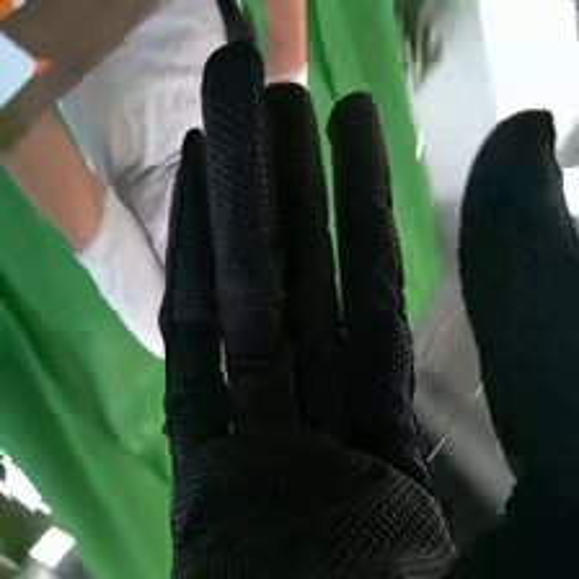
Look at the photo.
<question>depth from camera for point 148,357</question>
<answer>about 46.5 inches</answer>
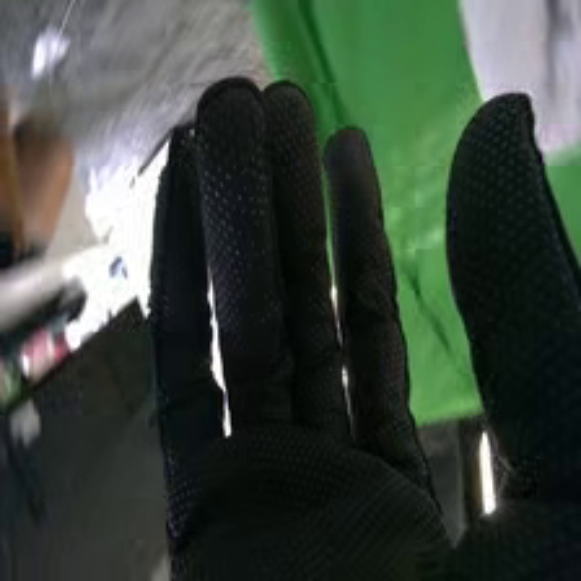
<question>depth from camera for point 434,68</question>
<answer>about 40.3 inches</answer>
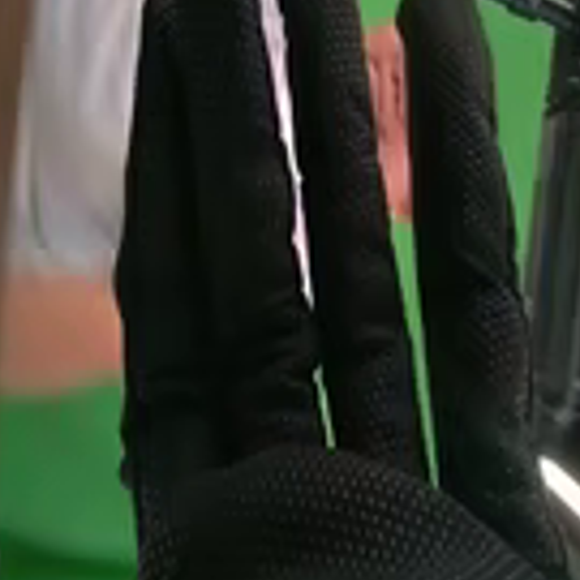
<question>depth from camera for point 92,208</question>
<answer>about 27.0 inches</answer>
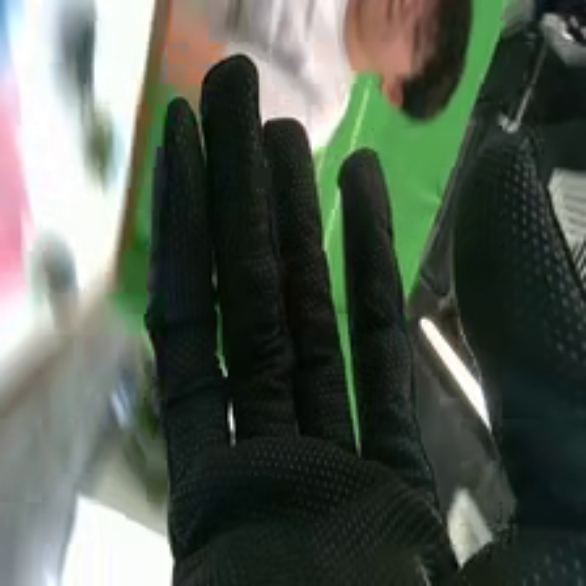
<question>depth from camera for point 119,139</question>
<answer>about 15.4 inches</answer>
